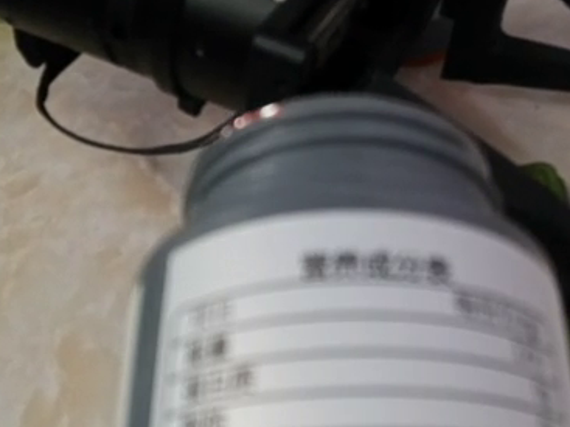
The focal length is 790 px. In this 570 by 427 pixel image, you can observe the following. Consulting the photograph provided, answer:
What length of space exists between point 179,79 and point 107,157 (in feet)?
0.405

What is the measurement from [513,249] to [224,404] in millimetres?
33

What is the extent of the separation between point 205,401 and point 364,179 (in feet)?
0.092

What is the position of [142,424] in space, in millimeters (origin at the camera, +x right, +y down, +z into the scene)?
(-13, 20, 72)

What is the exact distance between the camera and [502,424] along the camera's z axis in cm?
6.5

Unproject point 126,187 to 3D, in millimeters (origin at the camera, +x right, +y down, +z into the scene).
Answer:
(-64, -11, 317)

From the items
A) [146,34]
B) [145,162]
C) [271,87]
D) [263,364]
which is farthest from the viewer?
[145,162]

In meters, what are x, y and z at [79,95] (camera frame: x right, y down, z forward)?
(-0.102, -0.058, 0.387)

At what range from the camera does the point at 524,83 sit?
257 millimetres

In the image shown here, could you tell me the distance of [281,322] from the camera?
68 mm

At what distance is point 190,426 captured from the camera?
0.218 feet

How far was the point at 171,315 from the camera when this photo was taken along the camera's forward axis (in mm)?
75

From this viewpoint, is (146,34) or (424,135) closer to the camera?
(424,135)

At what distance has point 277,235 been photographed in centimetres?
7.3

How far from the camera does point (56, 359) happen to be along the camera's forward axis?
0.851 ft

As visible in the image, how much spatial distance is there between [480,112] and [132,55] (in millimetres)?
130

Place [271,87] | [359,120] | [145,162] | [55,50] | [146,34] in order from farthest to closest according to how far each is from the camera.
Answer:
[145,162], [55,50], [146,34], [271,87], [359,120]

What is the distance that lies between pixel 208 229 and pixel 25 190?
0.928ft

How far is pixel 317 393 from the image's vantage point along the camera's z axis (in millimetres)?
64

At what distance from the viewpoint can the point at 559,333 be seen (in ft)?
0.258

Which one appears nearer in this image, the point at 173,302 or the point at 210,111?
the point at 173,302

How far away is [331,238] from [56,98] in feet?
1.134

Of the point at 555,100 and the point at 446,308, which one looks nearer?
the point at 446,308
